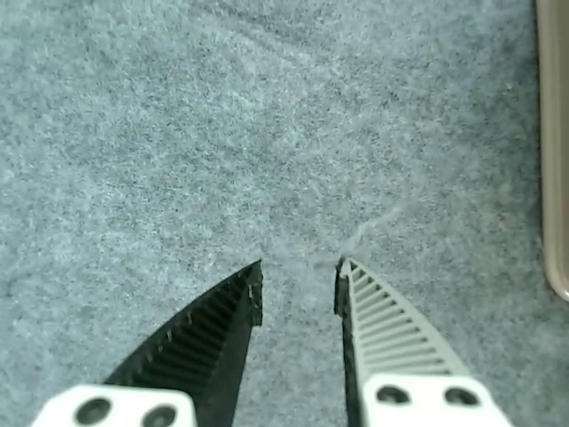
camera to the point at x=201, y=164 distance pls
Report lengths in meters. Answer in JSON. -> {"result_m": 0.159}
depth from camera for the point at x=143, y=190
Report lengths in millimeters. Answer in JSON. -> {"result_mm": 160}
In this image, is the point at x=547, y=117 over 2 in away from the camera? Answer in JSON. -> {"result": true}
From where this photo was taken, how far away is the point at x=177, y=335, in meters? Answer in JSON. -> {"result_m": 0.092}
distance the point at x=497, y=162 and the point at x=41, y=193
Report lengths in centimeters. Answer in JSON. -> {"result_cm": 18.1}
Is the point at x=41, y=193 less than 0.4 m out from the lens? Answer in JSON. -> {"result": true}
